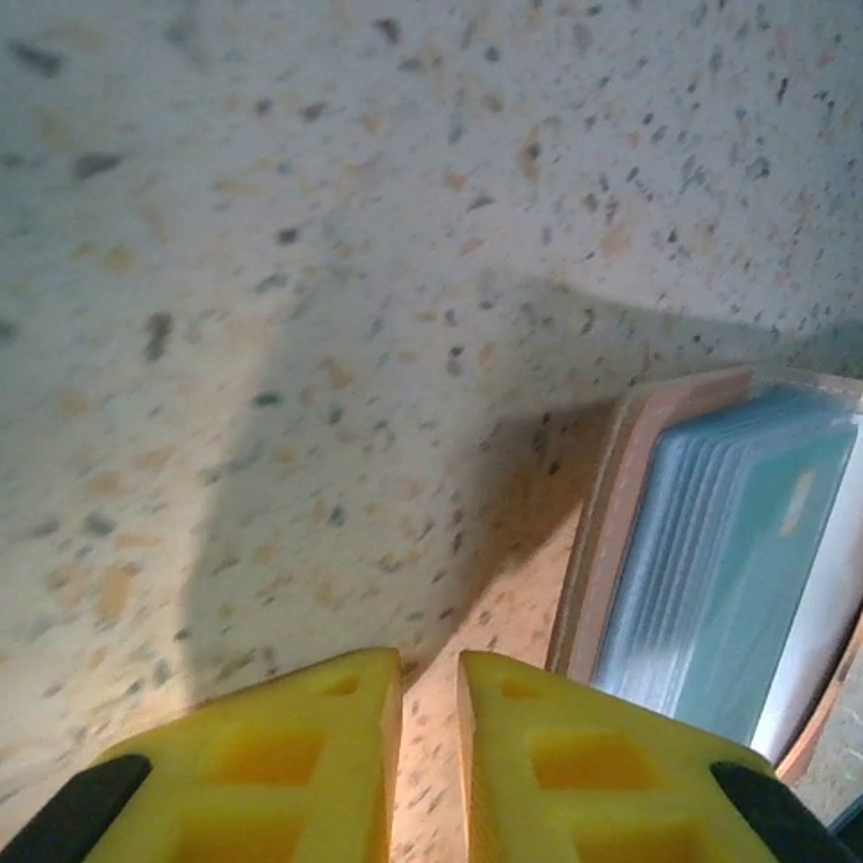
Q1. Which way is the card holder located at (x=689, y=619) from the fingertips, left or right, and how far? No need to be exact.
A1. right 4 cm

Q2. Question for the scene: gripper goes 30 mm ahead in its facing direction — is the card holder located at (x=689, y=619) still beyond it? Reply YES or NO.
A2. NO

